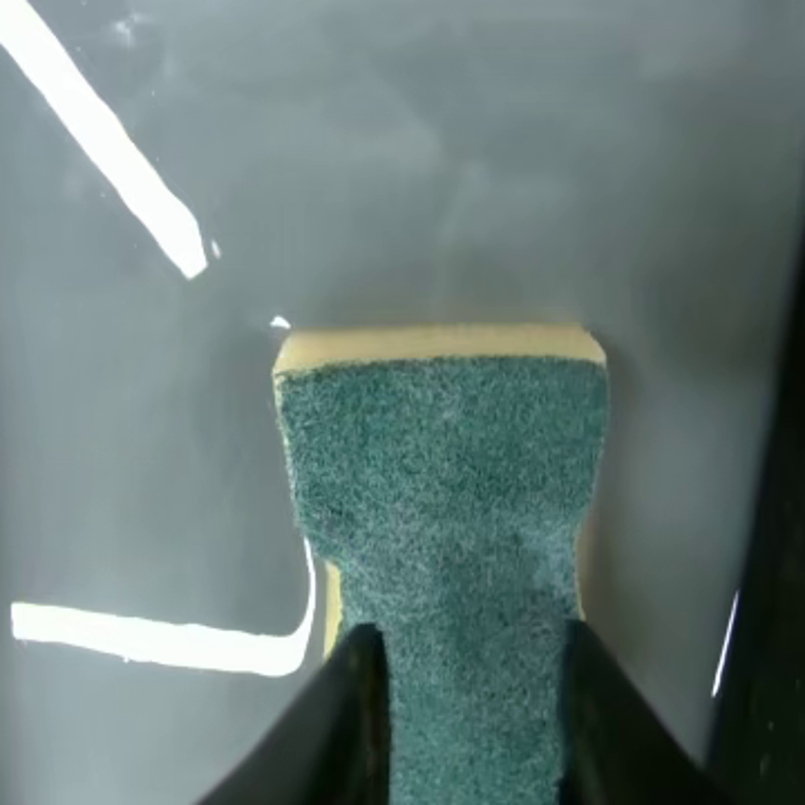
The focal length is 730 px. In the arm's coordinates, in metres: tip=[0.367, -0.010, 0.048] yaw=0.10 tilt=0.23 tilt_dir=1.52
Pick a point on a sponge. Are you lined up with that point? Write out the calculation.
Sponge: at (441, 417)
Where the gripper would land: (464, 567)
Gap right in the picture ≈ -0.004 m
Gap up in the picture ≈ 0.027 m
Picture right, in the arm's axes = (cos(yaw), sin(yaw)) = (cos(0.10), sin(0.10)) = (0.995, 0.100)
Picture up, in the arm's axes = (-sin(yaw), cos(yaw)) = (-0.100, 0.995)
Move = gap right × picture right + gap up × picture up = -0.004 × (0.995, 0.100) + 0.027 × (-0.100, 0.995) = (-0.007, 0.026) m
New position = tip + move = (0.367, -0.010) + (-0.007, 0.026) = (0.360, 0.016) m
Length of the move = √((-0.007)² + 0.026²) = 0.027 m
Lined up (within 0.02 m)? 0.027 ≥ 0.02, so no
